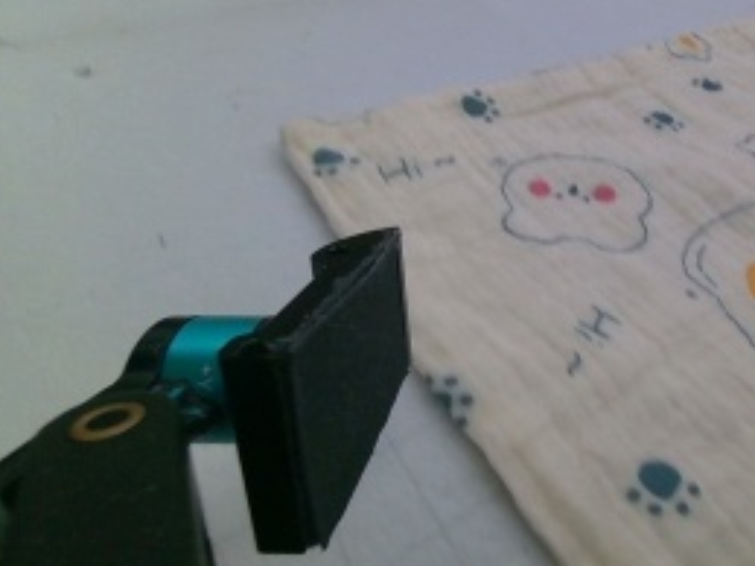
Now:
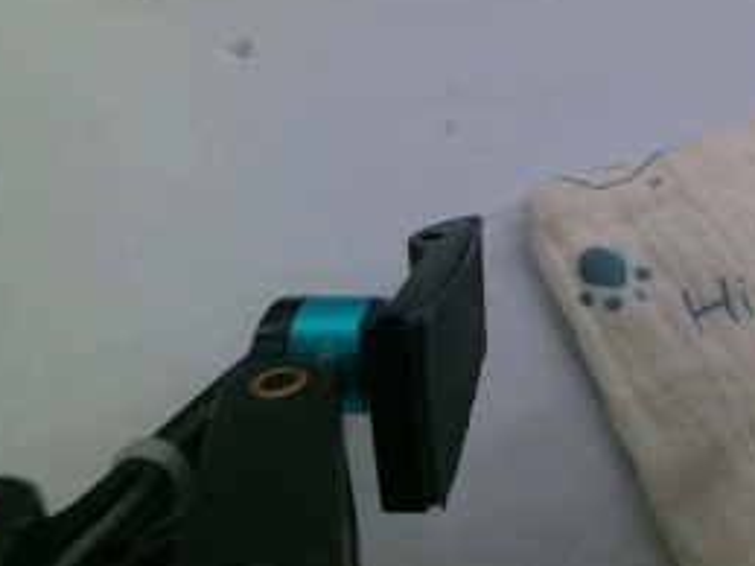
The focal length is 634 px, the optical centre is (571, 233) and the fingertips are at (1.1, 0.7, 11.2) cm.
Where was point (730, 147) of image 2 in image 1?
[418, 103]
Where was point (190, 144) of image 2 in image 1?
[46, 122]
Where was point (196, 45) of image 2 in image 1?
[47, 71]
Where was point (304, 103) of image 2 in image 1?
[131, 98]
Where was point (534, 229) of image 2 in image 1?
[286, 143]
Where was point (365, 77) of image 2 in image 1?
[177, 84]
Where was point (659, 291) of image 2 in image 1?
[363, 166]
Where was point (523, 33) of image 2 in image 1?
[290, 56]
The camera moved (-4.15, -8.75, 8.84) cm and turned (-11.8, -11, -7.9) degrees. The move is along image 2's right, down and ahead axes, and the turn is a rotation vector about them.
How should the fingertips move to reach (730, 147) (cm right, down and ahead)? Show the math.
Same point in image 1: (418, 103)
Lens distortion: small
Corrected for the turn = (418, 103) rotated by (11.8, 11, 7.9) degrees = (566, -49)
Parallax in y = -49 - 147 = -196 px
Pixels from centre = -49 - 233 = -282 px
Depth = (focal length * move down - pixels from centre * move ahead) / parallax = (634 * (-8.75) - (-282) * 8.84) / (-196) = (-5547.5 - (-2492.88)) / (-196) = -3054.62 / (-196) = 15.6 cm
Right of the camera = (x - centre x) * depth / focal length = (730 - 571) * 15.6 / 634 = 3.9 cm
Down from the camera = (y - centre y) * depth / focal length = (147 - 233) * 15.6 / 634 = -2.1 cm
Offset = (right, down, depth) - fingertips = (3.9, -2.1, 15.6) - (1.1, 0.7, 11.2) = (2.8, -2.8, 4.4) cm
Between the fingers? no
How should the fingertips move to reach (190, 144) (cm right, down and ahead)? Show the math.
Same point in image 1: (46, 122)
Lens distortion: small
Corrected for the turn = (46, 122) rotated by (11.8, 11, 7.9) degrees = (225, -57)
Parallax in y = -57 - 144 = -201 px
Pixels from centre = -57 - 233 = -290 px
Depth = (focal length * move down - pixels from centre * move ahead) / parallax = (634 * (-8.75) - (-290) * 8.84) / (-201) = (-5547.5 - (-2563.6)) / (-201) = -2983.9 / (-201) = 14.8 cm
Right of the camera = (x - centre x) * depth / focal length = (190 - 571) * 14.8 / 634 = -8.9 cm
Down from the camera = (y - centre y) * depth / focal length = (144 - 233) * 14.8 / 634 = -2.1 cm
Offset = (right, down, depth) - fingertips = (-8.9, -2.1, 14.8) - (1.1, 0.7, 11.2) = (-10.0, -2.8, 3.6) cm
Between the fingers? no
